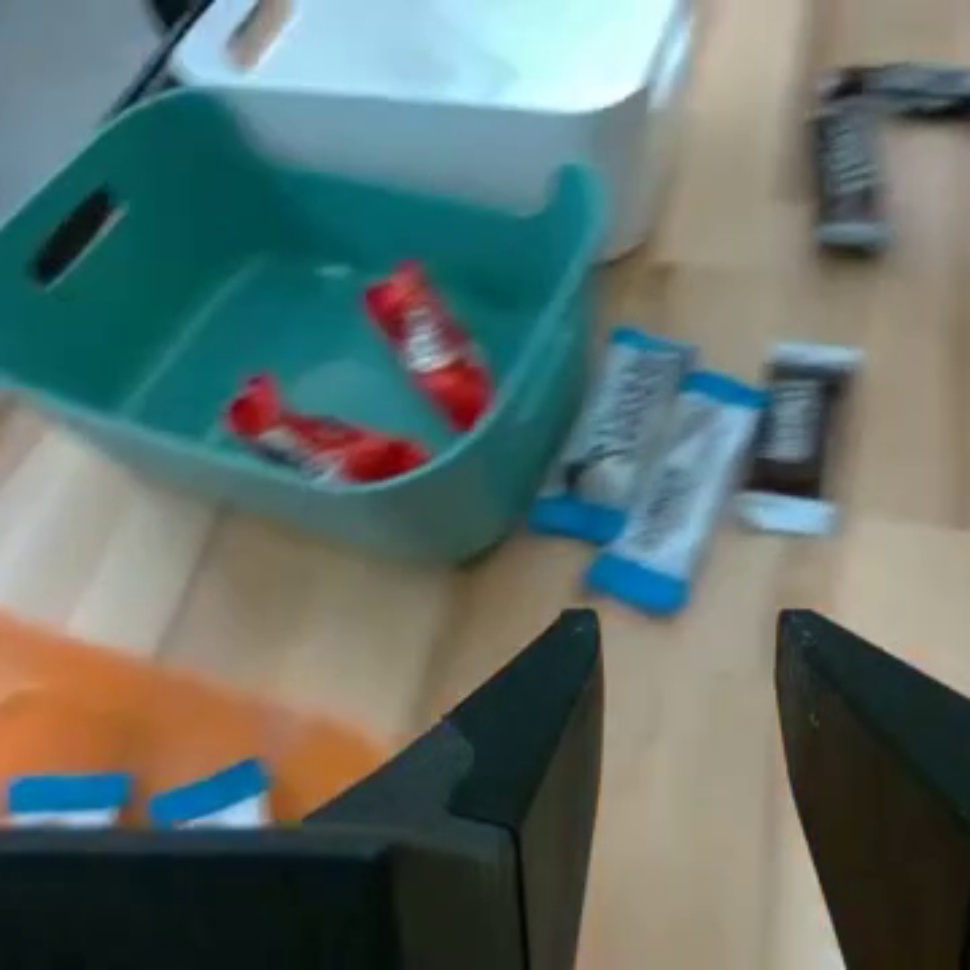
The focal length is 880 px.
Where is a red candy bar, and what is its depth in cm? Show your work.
Pixel: (432, 346)
Edges: (405, 367), (460, 328)
Size in pixels = √((460 - 405)² + (367 - 328)²) = 67 px
Real size ≈ 2.5 cm
Depth = focal length · real size / size in pixels = 880 · 2.5 / 67 = 32.8 cm
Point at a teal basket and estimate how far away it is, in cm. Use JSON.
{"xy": [176, 270], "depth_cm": 36.0}
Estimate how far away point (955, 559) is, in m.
0.288
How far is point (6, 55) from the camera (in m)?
2.133
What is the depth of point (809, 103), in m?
0.417
